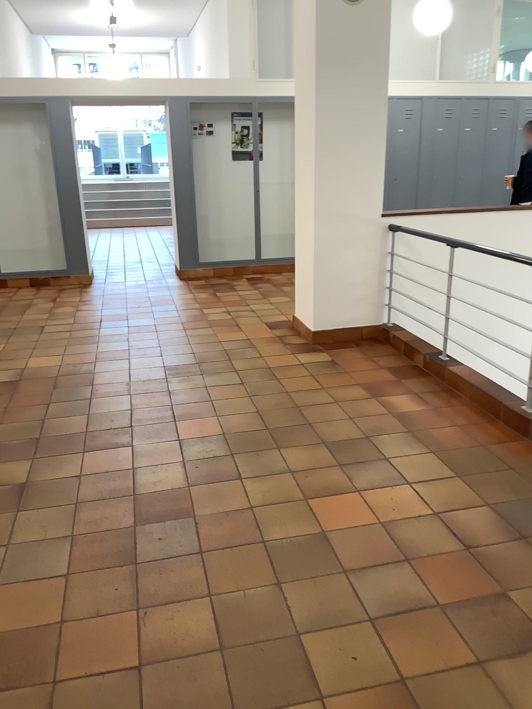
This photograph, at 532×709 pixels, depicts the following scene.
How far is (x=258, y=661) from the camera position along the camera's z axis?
5.98 feet

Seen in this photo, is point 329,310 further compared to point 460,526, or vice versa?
point 329,310

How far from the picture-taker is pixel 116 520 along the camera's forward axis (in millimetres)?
2539

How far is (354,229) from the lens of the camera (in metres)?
4.69

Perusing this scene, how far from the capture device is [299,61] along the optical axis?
4.33 m

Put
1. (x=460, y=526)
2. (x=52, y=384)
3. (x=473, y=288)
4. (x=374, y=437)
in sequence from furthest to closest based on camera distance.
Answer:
(x=52, y=384), (x=473, y=288), (x=374, y=437), (x=460, y=526)

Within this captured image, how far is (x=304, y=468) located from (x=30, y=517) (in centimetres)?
129

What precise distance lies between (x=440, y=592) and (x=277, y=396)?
75.7 inches

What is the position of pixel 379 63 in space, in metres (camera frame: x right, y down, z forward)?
(0.85, -2.10, 4.38)

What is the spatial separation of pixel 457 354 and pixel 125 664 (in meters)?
2.91

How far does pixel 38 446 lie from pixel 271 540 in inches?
60.4

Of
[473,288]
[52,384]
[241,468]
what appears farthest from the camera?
[52,384]

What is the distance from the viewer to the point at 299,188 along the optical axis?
459 centimetres

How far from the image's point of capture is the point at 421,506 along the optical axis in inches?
102

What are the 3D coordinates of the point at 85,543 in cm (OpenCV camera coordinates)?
(-72, 79, 239)

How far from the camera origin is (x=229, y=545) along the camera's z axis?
237 cm

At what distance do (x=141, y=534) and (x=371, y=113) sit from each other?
3493 millimetres

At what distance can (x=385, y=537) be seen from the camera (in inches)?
94.1

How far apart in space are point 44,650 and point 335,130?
3.85m

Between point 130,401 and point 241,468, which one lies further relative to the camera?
point 130,401

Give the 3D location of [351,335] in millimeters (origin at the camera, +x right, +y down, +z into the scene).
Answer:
(728, -97, 4938)

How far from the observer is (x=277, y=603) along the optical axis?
2053 millimetres

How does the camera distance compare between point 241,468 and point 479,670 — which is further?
point 241,468
